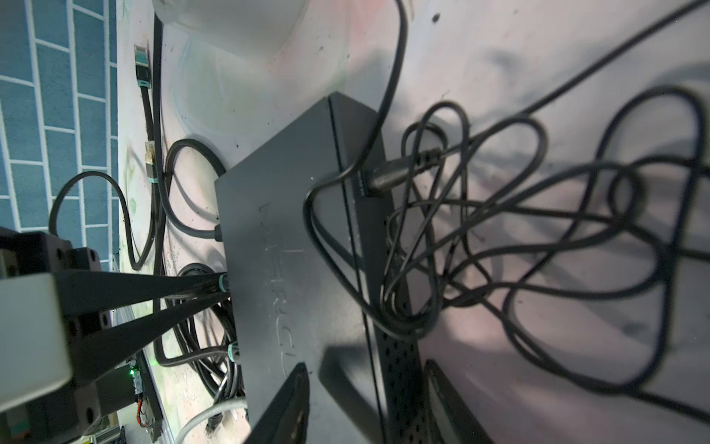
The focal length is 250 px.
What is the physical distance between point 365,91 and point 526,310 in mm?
94

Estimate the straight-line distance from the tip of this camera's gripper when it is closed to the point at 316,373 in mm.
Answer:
17

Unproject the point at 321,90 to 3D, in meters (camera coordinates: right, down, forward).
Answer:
(-0.019, -0.064, 0.120)

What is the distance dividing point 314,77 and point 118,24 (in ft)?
1.555

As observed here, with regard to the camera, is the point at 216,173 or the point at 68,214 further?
the point at 68,214

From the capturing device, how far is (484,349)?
0.082 metres

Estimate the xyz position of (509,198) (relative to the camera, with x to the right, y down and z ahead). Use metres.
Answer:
(0.044, -0.010, 0.074)

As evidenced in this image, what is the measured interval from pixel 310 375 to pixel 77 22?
0.656 metres

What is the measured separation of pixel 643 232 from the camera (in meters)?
0.058

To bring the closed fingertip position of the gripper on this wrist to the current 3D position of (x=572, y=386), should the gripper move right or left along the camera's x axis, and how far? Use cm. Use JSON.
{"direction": "right", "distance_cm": 5.9}

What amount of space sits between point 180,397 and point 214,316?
0.186 m

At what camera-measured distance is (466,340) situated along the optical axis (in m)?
0.086

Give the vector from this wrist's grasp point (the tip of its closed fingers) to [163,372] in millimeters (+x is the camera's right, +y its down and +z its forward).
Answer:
(-288, 141, 269)

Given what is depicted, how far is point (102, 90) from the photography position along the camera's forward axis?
459 mm

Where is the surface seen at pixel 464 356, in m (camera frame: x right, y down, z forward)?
(0.036, 0.040, 0.087)

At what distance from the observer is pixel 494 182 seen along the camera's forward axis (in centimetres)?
7.7

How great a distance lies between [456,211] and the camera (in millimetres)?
84

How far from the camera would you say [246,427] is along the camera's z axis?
20.2 centimetres

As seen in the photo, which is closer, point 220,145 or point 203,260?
point 220,145

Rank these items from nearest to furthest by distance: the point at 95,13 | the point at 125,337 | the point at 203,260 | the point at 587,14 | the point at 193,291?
the point at 587,14, the point at 125,337, the point at 193,291, the point at 203,260, the point at 95,13

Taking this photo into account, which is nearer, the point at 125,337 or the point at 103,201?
the point at 125,337

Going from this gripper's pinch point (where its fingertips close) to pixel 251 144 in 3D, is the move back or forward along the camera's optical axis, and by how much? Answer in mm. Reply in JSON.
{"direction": "forward", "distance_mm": 70}

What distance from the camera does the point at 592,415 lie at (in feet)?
0.217

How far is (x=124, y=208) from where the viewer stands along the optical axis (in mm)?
425

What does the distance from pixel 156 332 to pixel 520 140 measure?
0.634 ft

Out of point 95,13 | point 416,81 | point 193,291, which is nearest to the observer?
point 416,81

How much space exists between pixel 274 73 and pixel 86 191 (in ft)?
2.060
